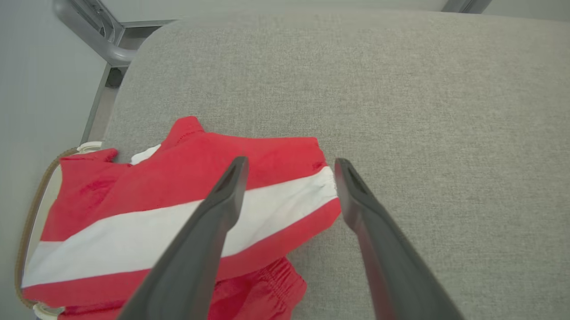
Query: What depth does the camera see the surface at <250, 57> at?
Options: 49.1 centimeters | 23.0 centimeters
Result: 23.0 centimeters
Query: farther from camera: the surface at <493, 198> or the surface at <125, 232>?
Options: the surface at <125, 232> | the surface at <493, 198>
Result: the surface at <493, 198>
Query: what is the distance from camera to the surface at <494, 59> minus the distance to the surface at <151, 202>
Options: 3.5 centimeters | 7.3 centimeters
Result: 7.3 centimeters
